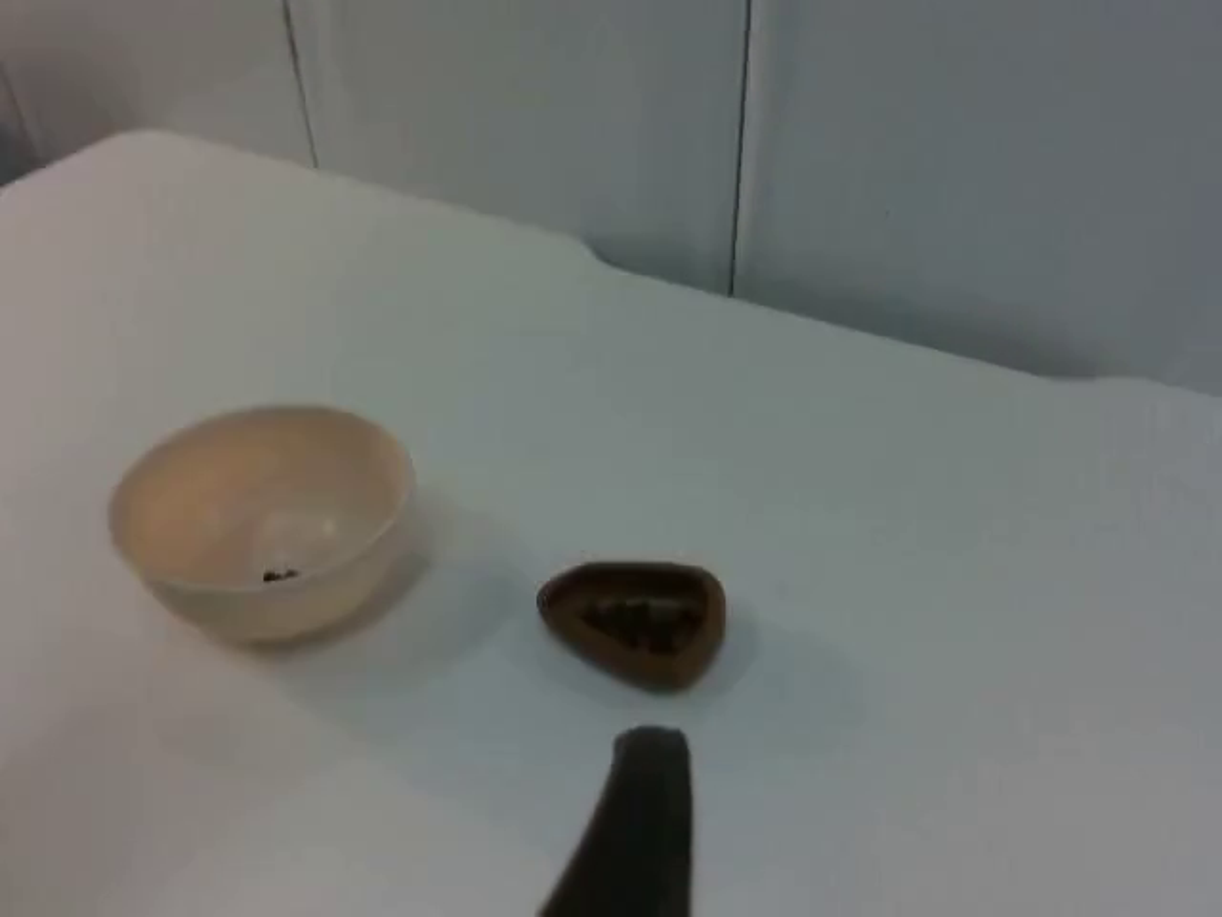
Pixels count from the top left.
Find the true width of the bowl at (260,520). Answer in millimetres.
140 mm

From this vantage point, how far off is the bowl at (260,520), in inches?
25.4 in

